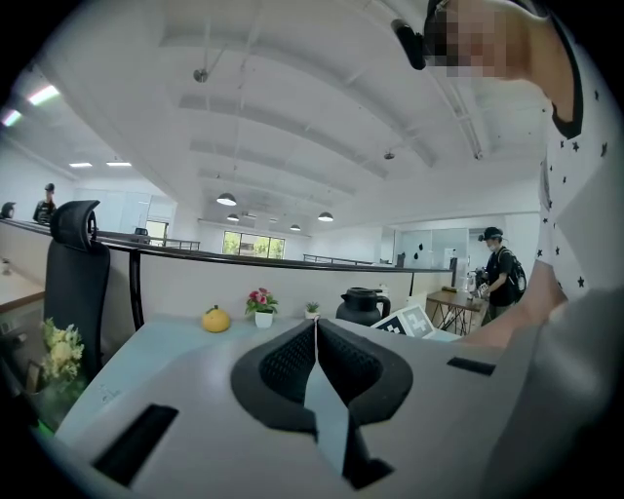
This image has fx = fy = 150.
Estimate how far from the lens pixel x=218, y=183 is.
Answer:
about 168 inches
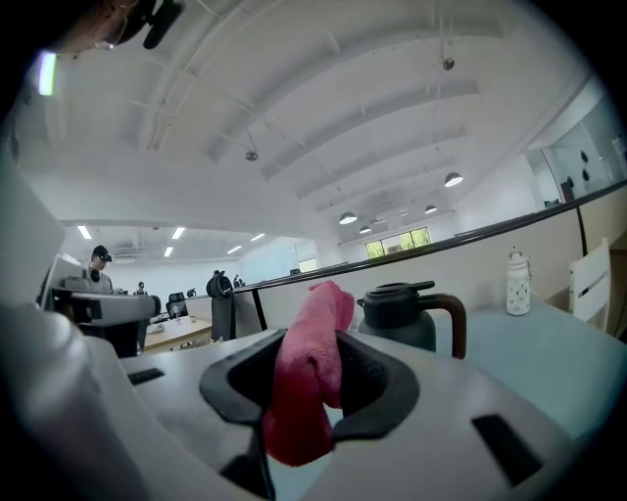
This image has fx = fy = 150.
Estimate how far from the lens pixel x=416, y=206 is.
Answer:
about 192 inches
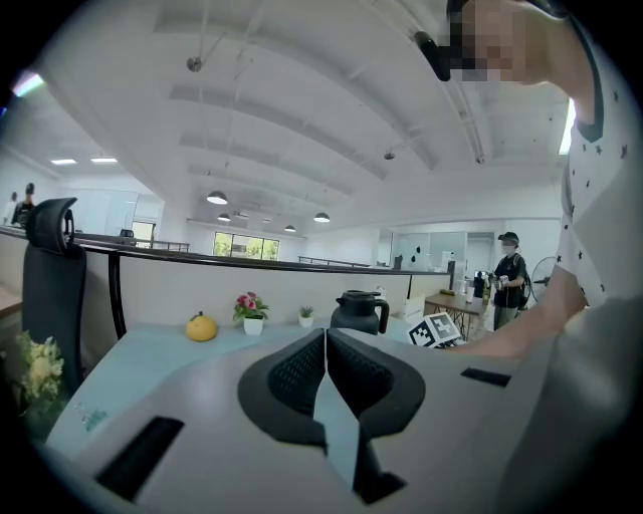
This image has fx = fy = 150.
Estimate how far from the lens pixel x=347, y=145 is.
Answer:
about 121 inches
